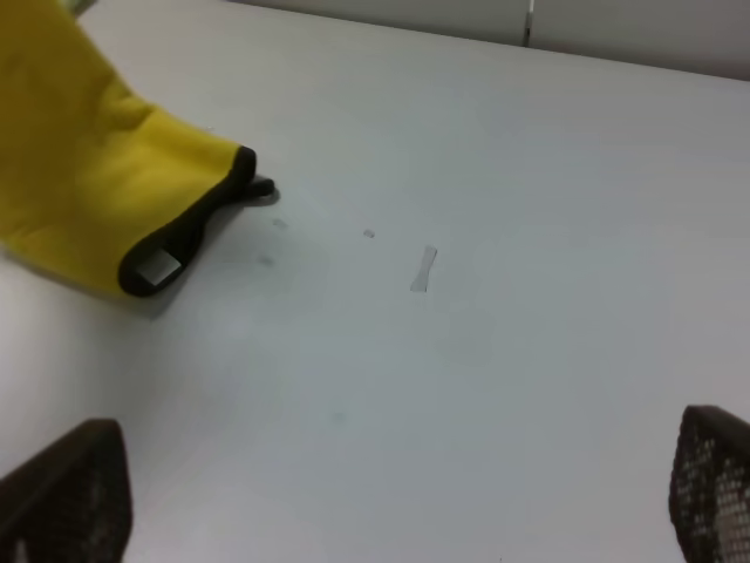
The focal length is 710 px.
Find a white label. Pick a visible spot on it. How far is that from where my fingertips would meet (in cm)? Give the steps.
Where the fingertips would meet: at (392, 460), depth ≈ 12.0 cm
White label: at (155, 269), depth ≈ 47.0 cm
Forward = object depth - fingertip depth = 47.0 - 12.0 = 35.0 cm
Right of the fingertips ≈ -14.8 cm
Down from the fingertips ≈ -3.9 cm
Distance = √(forward² + right² + down²) = √(35.0² + (-14.8)² + (-3.9)²) = 38.2 cm
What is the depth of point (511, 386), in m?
0.413
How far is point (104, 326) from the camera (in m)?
0.452
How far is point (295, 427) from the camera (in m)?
0.401
